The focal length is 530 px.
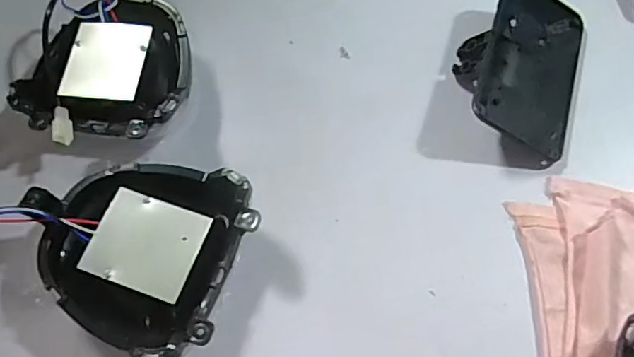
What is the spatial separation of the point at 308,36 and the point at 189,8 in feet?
0.389

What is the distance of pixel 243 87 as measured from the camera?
0.466m

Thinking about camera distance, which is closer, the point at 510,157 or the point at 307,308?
the point at 307,308

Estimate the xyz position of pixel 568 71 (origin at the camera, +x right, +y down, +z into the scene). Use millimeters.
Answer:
(214, -91, 461)

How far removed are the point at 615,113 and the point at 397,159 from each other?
0.261m

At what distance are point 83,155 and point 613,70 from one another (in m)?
0.502

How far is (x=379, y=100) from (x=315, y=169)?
0.086m

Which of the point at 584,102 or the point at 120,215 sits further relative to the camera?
the point at 584,102

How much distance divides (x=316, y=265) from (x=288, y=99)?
5.95 inches

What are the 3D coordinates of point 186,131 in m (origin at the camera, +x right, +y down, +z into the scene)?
(-0.110, -0.040, 0.444)

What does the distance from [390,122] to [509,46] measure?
0.413ft

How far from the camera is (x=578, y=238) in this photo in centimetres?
39.3

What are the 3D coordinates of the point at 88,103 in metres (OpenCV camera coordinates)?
(-0.181, -0.059, 0.414)

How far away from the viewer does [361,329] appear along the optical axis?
0.372 meters

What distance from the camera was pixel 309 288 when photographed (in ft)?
1.265

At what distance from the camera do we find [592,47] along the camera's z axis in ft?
1.728

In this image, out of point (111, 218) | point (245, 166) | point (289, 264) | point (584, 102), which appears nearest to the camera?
point (111, 218)

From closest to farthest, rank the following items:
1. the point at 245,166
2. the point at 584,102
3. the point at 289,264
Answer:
the point at 289,264, the point at 245,166, the point at 584,102

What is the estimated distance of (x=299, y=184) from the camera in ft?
1.401

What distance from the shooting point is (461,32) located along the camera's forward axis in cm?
48.5

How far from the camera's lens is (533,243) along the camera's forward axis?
39.6cm

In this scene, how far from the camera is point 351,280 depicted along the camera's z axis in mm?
388

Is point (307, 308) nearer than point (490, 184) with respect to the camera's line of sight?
Yes
